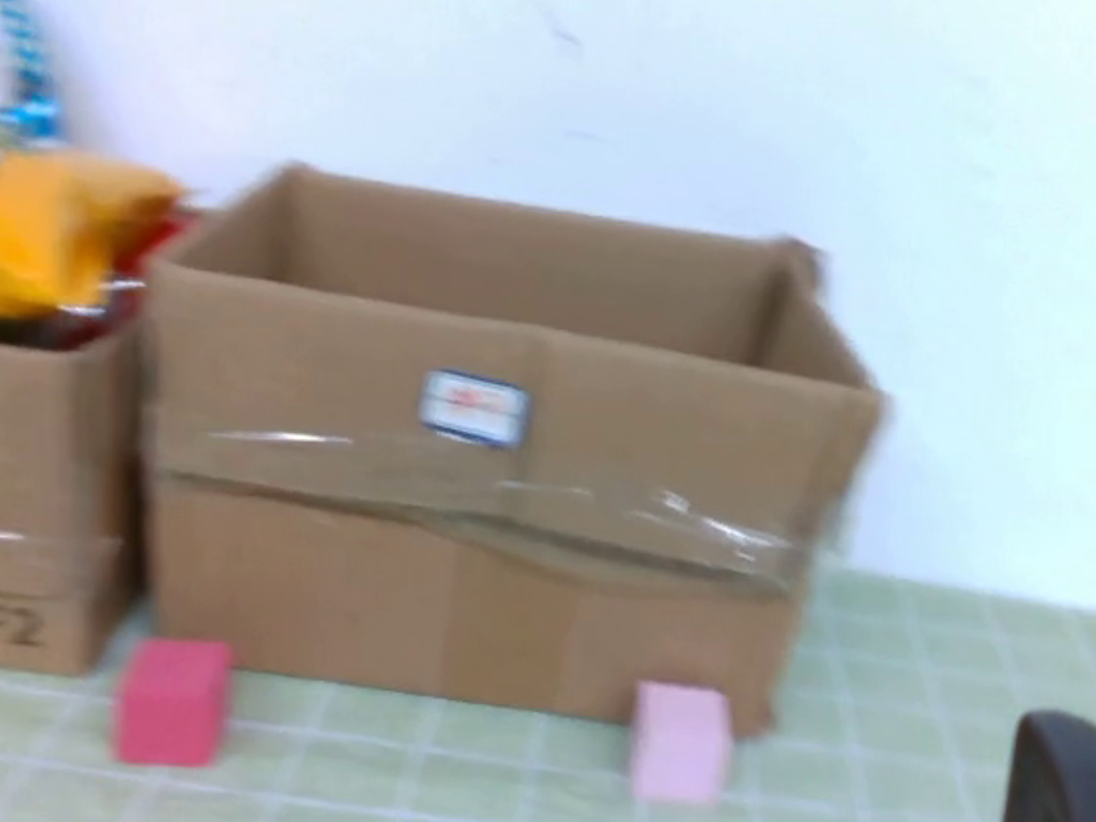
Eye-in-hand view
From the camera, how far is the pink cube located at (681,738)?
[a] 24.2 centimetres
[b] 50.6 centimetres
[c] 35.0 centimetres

b

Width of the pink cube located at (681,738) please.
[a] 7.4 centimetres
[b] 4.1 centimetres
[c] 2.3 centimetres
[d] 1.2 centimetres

b

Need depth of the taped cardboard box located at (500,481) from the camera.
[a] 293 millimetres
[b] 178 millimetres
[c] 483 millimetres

c

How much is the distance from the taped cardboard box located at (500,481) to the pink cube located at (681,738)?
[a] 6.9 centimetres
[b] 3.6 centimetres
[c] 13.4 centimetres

c

